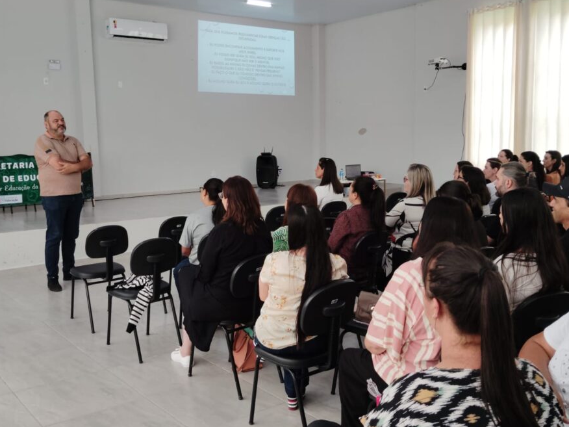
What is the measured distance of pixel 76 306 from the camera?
14.5 feet

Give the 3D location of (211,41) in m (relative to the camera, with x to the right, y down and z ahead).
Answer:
(-1.38, -3.25, 10.26)

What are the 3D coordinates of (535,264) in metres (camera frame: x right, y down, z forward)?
(0.99, 0.20, 2.18)

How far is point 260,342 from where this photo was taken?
252cm

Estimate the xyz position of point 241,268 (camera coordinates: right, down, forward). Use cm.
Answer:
(-22, 28, 279)

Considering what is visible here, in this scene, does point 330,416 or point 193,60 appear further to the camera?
point 193,60

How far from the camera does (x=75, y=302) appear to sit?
4.50m

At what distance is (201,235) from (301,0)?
6.96 metres

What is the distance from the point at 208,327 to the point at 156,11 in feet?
26.3

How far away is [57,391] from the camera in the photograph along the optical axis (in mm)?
2923

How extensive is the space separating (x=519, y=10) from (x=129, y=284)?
726 centimetres

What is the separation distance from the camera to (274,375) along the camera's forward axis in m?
3.13

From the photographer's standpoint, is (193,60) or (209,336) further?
(193,60)

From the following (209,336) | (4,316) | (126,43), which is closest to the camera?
(209,336)

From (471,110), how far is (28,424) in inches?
316

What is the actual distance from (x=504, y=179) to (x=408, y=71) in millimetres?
6299

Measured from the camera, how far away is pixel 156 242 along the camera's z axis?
3.21 metres

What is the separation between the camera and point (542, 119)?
26.2ft

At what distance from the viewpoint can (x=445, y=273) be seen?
1180mm

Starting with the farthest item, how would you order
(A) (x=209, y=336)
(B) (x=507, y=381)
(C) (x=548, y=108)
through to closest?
1. (C) (x=548, y=108)
2. (A) (x=209, y=336)
3. (B) (x=507, y=381)

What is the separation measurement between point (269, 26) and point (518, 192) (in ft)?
31.4

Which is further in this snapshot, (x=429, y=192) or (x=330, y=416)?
(x=429, y=192)

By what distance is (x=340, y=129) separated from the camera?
1162 centimetres
